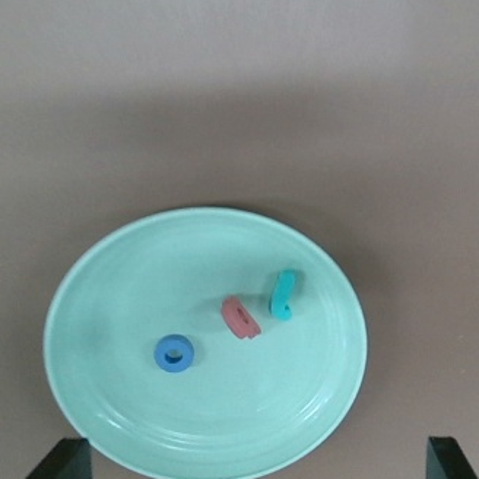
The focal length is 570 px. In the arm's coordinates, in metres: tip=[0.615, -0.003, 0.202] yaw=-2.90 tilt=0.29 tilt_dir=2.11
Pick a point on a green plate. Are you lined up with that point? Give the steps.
Green plate: at (117, 428)
Spot straight below the gripper: (251, 228)
Offset right in the picture ≈ -0.096 m
Offset up in the picture ≈ -0.136 m
Picture right, in the arm's axes = (cos(yaw), sin(yaw)) = (cos(-2.90), sin(-2.90)) = (-0.971, -0.239)
Picture up, in the arm's axes = (-sin(yaw), cos(yaw)) = (0.239, -0.971)
Move = offset right × picture right + offset up × picture up = -0.096 × (-0.971, -0.239) + (-0.136) × (0.239, -0.971) = (0.061, 0.155) m
Target = tip + move = (0.615, -0.003) + (0.061, 0.155) = (0.676, 0.152) m
Distance to move = √(0.061² + 0.155²) = 0.167 m
Lined up (within 0.02 m)? 0.167 ≥ 0.02, so no
